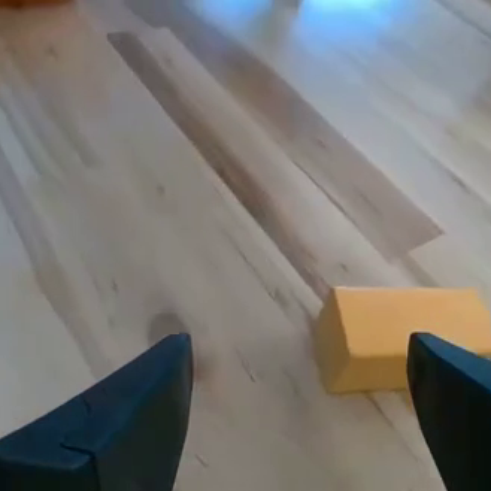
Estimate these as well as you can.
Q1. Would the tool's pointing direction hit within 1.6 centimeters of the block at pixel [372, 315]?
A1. Nope

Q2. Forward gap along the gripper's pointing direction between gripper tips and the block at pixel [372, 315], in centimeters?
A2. Approx. 6 centimeters

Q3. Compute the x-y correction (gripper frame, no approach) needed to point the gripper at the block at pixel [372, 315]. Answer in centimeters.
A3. 3 centimeters right, 2 centimeters down

